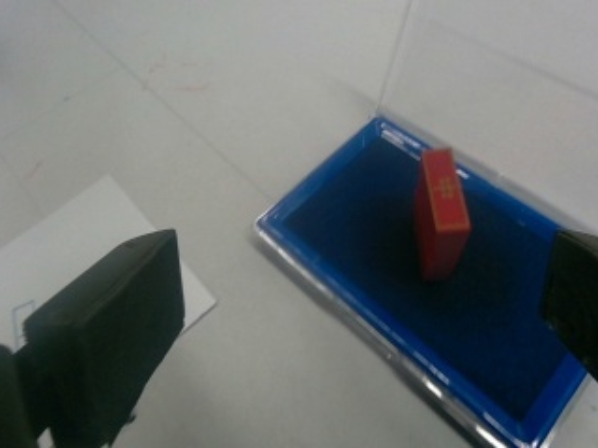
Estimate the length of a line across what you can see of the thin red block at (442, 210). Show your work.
True span ≈ 4.8 cm
Edges: (442, 150), (442, 279)
Apparent span = 279 - 150 = 129 px
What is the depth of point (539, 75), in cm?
22.9
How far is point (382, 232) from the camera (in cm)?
17.3
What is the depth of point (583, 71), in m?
0.23
